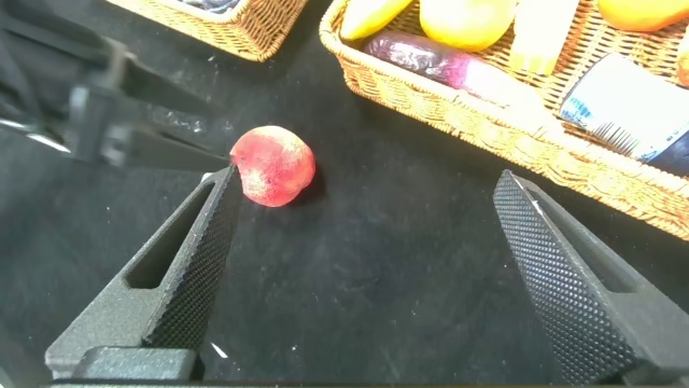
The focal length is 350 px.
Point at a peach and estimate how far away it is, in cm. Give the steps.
Location: (272, 165)
Edges: (242, 135), (300, 193)
Span in pixels = √((300 - 242)² + (193 - 135)²) = 82 px
True span ≈ 6.8 cm
Distance from the camera = focal length × true span / span in pixels = 350 × 6.8 / 82 = 29.0 cm
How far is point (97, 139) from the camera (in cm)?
20.3
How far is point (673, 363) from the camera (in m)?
0.060
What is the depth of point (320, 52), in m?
0.366
